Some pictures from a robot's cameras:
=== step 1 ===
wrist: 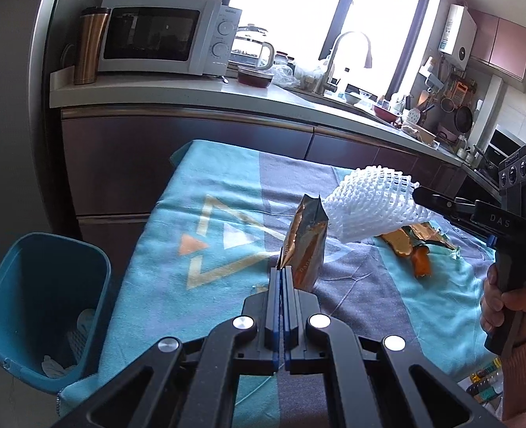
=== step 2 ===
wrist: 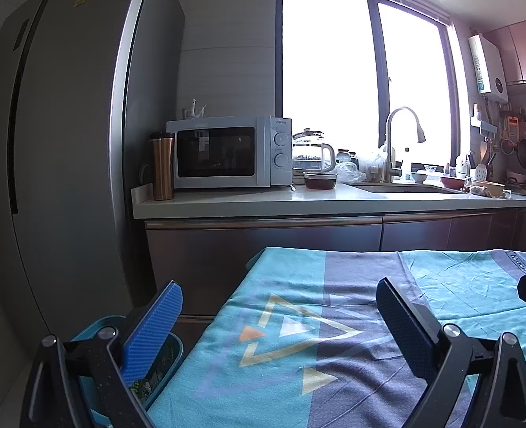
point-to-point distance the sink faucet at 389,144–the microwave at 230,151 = 0.863 meters
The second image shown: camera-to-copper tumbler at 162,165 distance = 0.661 meters
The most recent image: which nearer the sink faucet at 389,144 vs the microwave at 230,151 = The microwave
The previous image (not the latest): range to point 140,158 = 0.551 meters
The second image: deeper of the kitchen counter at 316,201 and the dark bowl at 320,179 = The dark bowl
